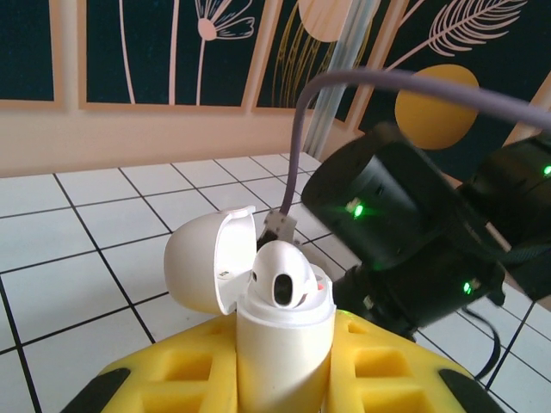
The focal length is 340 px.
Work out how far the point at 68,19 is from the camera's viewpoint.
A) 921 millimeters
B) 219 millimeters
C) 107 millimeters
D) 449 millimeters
D
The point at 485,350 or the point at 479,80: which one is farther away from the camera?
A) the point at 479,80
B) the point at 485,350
A
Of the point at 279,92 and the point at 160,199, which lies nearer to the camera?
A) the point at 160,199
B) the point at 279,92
A
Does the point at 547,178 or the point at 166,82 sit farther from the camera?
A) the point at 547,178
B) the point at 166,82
B
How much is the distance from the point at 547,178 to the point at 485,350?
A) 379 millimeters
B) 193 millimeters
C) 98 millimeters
A
